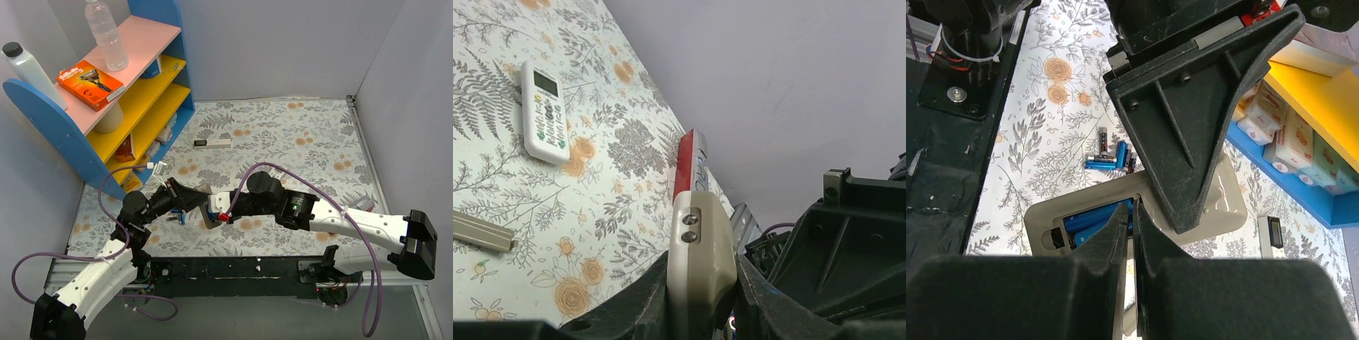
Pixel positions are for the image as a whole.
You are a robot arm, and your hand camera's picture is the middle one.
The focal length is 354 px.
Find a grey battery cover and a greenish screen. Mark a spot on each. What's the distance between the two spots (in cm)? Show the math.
Grey battery cover: pixel (473, 230), depth ≈ 28.4 cm
Greenish screen: pixel (545, 83), depth ≈ 41.4 cm
Difference across the image ≈ 16.9 cm
Depth difference = 41.4 - 28.4 = 13.0 cm
Total distance = √(difference across the image² + depth difference²) = √(16.9² + 13.0²) = 21.3 cm
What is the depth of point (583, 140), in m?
0.461
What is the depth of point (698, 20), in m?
0.712
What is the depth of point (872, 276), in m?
0.154
